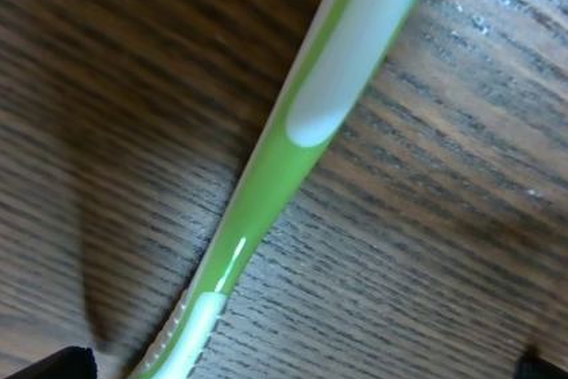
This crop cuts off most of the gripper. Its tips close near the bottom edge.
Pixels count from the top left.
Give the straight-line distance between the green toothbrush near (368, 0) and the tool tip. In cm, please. 7.4 centimetres.
